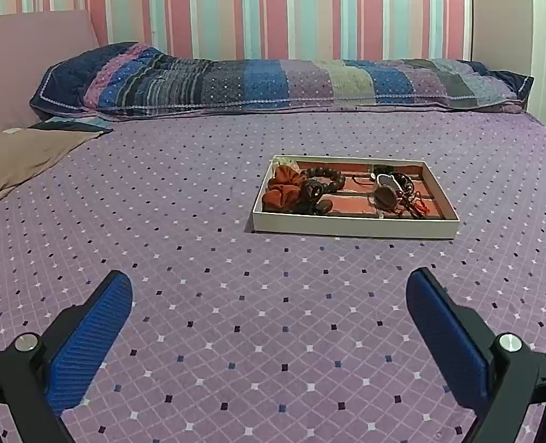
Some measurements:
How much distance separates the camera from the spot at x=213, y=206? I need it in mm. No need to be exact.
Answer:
about 609 mm
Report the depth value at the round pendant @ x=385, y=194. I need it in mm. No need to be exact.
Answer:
about 562 mm
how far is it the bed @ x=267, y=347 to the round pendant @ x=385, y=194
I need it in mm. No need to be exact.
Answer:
about 350 mm
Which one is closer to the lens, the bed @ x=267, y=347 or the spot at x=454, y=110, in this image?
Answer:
the bed @ x=267, y=347
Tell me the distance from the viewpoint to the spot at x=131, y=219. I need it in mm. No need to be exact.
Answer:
about 568 mm
